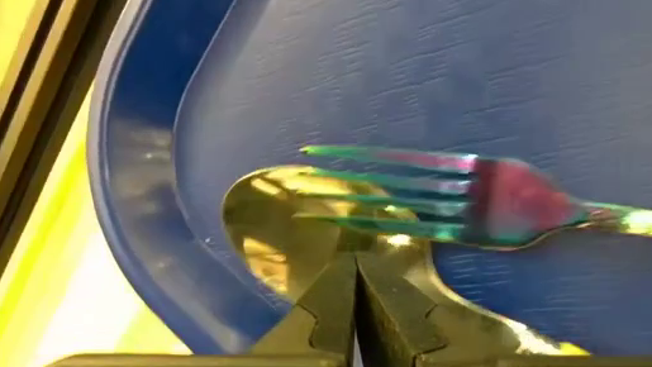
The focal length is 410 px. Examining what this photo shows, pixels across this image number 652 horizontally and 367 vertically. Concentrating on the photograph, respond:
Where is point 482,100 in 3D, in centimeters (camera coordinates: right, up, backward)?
(4.5, 2.4, -11.9)

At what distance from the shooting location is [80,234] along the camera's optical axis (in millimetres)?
171

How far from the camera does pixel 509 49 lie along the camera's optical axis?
0.382 feet

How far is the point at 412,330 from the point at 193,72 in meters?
0.129

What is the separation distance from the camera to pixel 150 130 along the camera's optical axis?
156 mm

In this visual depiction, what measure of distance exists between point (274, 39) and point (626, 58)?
0.103 metres

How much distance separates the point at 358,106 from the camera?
0.431 feet

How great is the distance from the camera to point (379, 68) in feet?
0.424

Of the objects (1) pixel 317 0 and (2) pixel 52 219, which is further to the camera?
(2) pixel 52 219

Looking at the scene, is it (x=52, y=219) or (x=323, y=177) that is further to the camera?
(x=52, y=219)

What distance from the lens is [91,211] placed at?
16.9cm

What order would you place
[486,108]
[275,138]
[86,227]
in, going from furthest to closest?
[86,227]
[275,138]
[486,108]

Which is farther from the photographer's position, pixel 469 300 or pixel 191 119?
pixel 191 119

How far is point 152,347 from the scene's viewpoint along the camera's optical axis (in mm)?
160

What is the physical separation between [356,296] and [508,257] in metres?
0.057

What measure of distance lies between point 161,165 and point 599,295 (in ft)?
0.495

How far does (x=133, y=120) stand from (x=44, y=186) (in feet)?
0.185

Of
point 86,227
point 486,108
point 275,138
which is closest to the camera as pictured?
point 486,108

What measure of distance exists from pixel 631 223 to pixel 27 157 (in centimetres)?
21.2

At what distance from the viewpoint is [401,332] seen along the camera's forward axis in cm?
6.4

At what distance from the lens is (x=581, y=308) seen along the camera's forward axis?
0.111 meters

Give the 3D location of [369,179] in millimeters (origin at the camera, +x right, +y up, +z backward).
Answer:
(13, 1, -127)

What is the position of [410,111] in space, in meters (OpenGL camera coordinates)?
(0.026, 0.022, -0.126)
